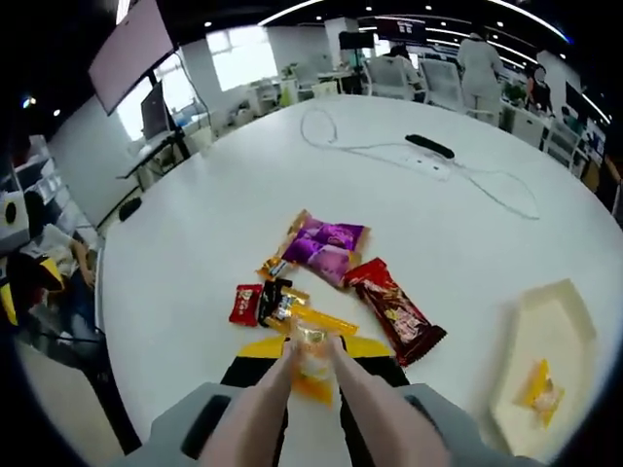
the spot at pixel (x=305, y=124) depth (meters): 0.551
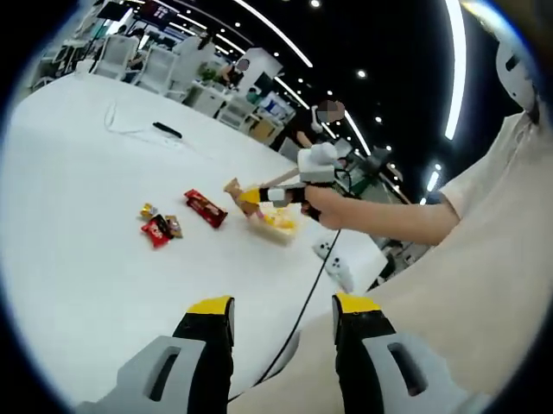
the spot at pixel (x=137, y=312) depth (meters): 0.141
